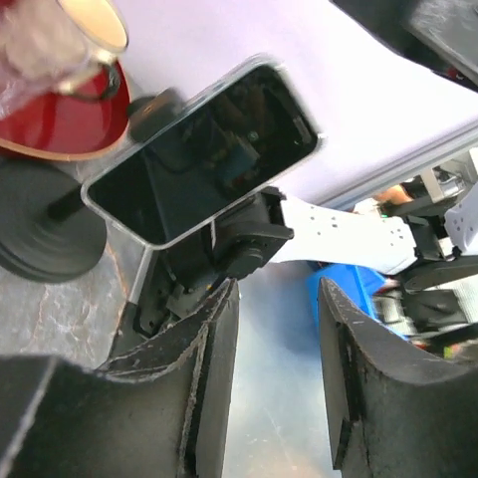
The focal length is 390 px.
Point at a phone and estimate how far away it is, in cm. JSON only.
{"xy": [247, 129], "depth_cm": 23.8}
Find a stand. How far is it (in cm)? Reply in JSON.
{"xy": [32, 223], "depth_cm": 30.8}
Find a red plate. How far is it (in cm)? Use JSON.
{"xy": [56, 128], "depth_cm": 38.6}
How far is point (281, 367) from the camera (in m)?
0.576
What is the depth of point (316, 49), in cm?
58.1
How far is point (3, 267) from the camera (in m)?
0.290
